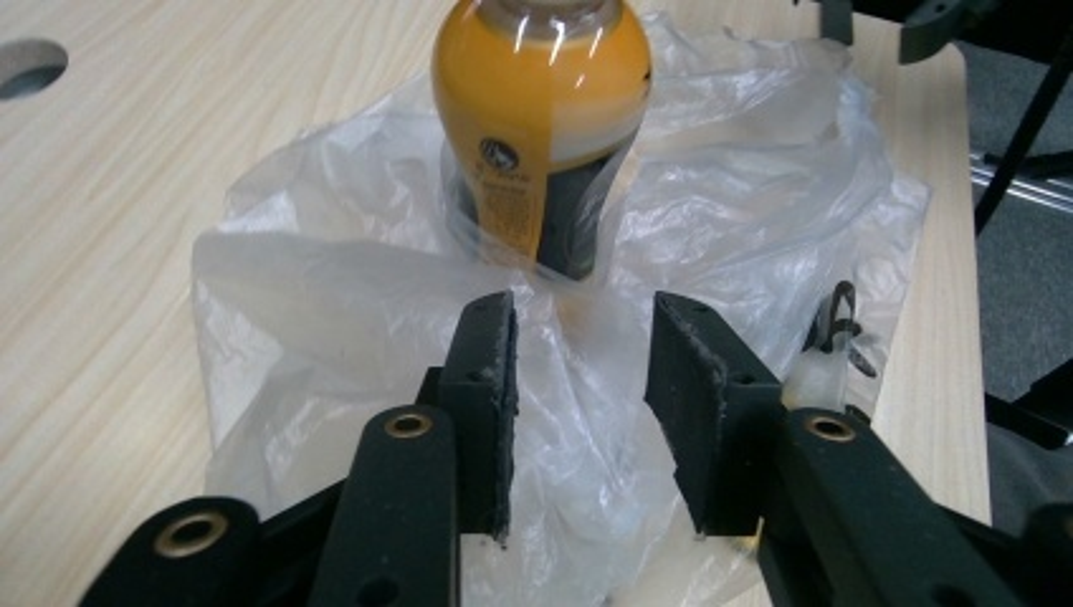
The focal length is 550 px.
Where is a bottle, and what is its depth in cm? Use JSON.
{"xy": [542, 61], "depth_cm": 12.6}
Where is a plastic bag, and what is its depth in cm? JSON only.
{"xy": [762, 208], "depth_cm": 19.9}
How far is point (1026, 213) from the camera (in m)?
1.14
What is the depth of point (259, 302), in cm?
18.4
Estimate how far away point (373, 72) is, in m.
0.32
